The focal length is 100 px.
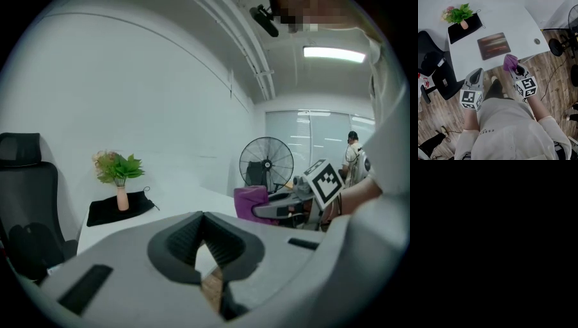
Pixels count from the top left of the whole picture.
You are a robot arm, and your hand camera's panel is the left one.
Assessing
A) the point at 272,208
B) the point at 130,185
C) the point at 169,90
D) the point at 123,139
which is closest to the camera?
the point at 272,208

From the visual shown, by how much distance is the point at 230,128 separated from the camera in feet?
4.472

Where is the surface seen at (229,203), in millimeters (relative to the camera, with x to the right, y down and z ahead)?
(167, 277, 635)

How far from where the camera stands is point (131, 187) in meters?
0.527

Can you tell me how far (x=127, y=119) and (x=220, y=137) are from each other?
1001 millimetres

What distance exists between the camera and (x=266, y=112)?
2.146m

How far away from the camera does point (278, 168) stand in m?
1.164

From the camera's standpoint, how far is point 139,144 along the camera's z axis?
21.42 inches

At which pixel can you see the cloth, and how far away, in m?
(251, 202), 0.193 m

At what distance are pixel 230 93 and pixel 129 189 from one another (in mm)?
1766

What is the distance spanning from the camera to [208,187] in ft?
3.661

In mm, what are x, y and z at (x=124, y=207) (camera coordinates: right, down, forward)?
(-416, 225, 389)

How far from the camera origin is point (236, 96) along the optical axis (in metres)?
1.471

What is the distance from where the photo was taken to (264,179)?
1290mm

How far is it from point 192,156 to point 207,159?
213 millimetres

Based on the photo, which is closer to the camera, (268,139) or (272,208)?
(272,208)

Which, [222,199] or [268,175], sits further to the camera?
[268,175]

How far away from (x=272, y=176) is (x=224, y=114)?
3.661 ft
